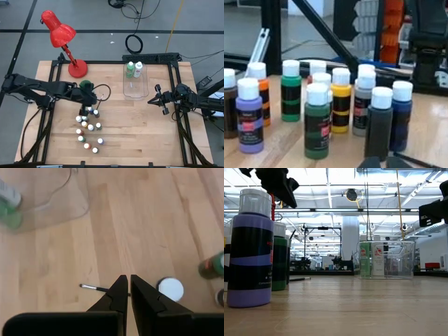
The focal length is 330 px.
Which of the point at [225, 117] and the point at [297, 20] is at the front, depth-wise? Closer: the point at [225, 117]
camera to the point at [396, 11] distance pls 258.9 centimeters from the camera.
Between the point at [327, 141] and the point at [383, 23], how much farther out is the latter? My estimate is 221.6 centimeters.
camera to the point at [328, 145] distance pls The camera is 44.7 centimeters from the point at [328, 145].
